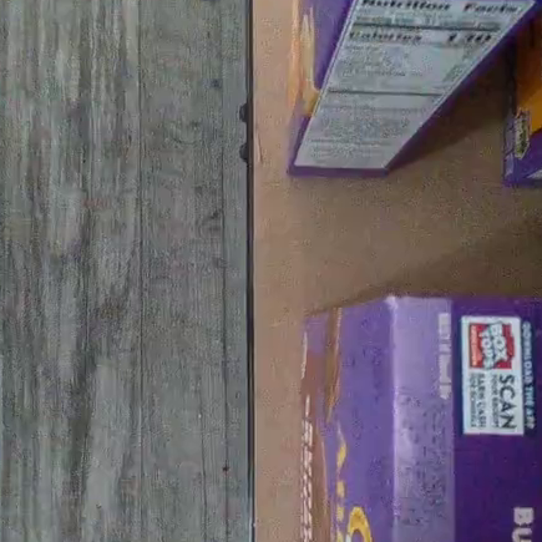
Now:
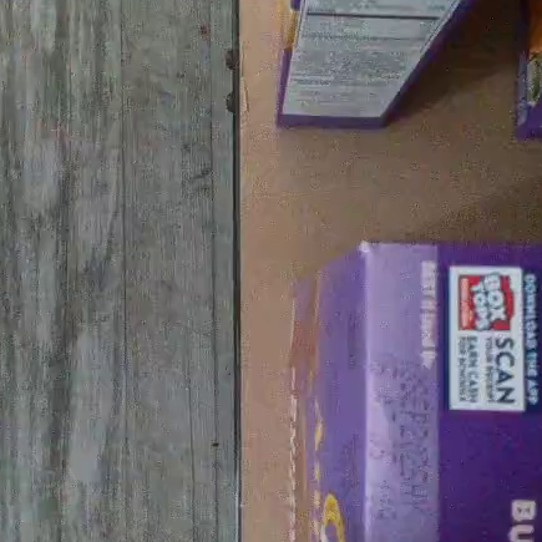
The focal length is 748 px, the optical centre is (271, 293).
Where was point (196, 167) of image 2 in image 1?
[208, 208]
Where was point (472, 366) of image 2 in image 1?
[481, 398]
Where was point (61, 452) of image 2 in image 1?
[80, 477]
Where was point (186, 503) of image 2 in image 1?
[198, 525]
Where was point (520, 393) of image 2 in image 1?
[520, 419]
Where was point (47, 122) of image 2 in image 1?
[70, 168]
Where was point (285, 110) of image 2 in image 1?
[298, 162]
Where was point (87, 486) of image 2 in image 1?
[105, 509]
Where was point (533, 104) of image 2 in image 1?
[520, 156]
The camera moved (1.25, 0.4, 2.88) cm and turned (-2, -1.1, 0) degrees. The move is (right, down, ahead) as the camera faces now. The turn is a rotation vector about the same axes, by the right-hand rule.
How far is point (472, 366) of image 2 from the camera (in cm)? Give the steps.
Same point in image 1: (481, 398)
Lens distortion: small
Without the rotation = (481, 398) rotated by (2, 1.1, 0) degrees = (496, 372)
Shift in x = 496 - 472 = 24 px
Pixels from centre = 496 - 271 = 225 px
Depth = (focal length × move right - pixels from centre × move ahead) / shift = (748 × 1.25 - 225 × 2.88) / 24 = (935 - 648) / 24 = 287 / 24 = 12.0 cm
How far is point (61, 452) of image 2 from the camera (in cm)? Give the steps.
Same point in image 1: (80, 477)
Lens distortion: small
Without the rotation = (80, 477) rotated by (2, 1.1, 0) degrees = (97, 449)
Shift in x = 97 - 61 = 36 px
Pixels from centre = 97 - 271 = -174 px
Depth = (focal length × move right - pixels from centre × move ahead) / shift = (748 × 1.25 - (-174) × 2.88) / 36 = (935 - (-501.12)) / 36 = 1436.12 / 36 = 39.9 cm
